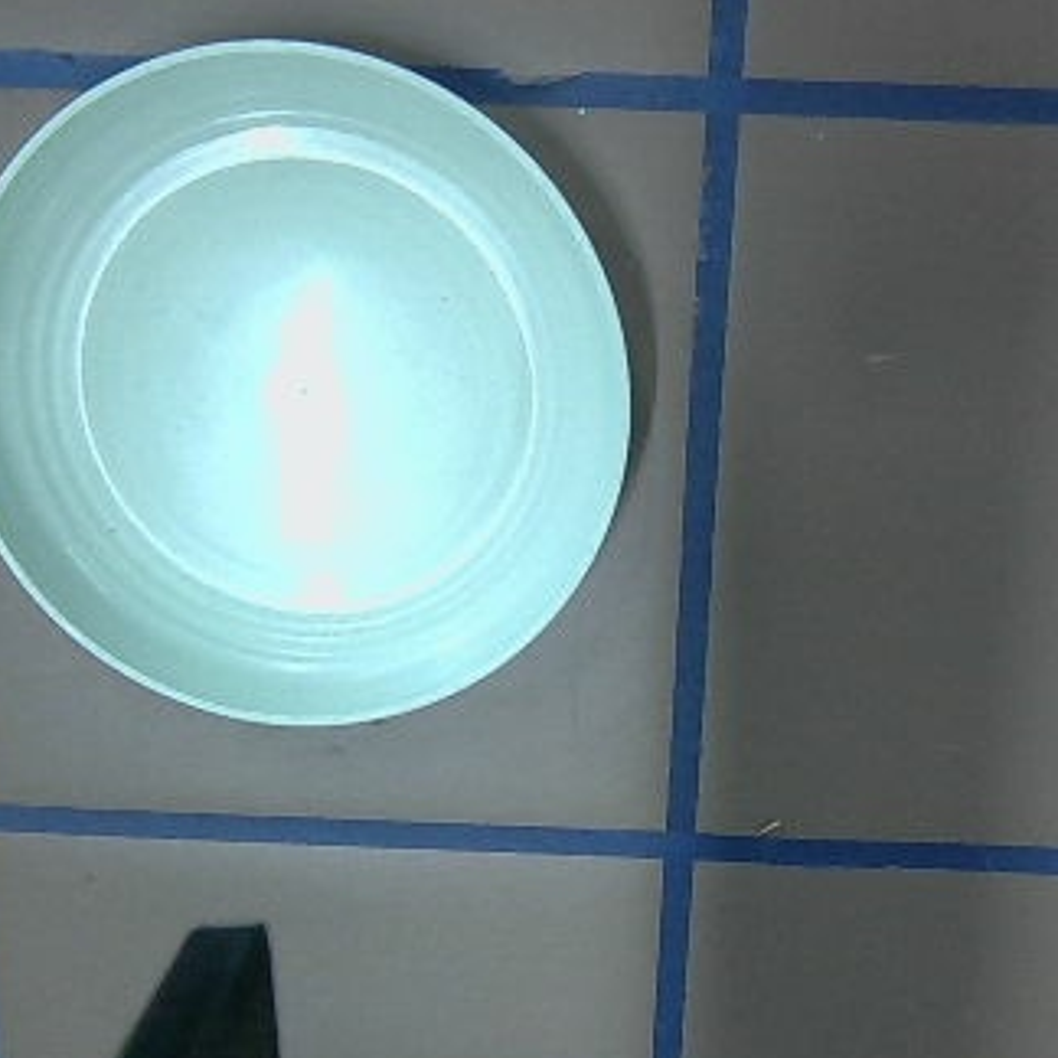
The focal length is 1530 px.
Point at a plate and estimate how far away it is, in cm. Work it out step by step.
Position in the image: (285, 370)
Endpoints: (287, 44), (287, 723)
Span in the image = 723 - 44 = 679 px
Real span: about 19.6 cm
Depth = focal length * real span / span in the image = 1530 * 19.6 / 679 = 44.2 cm
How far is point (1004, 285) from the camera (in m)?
0.447
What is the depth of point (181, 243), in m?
0.441
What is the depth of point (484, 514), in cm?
46.3
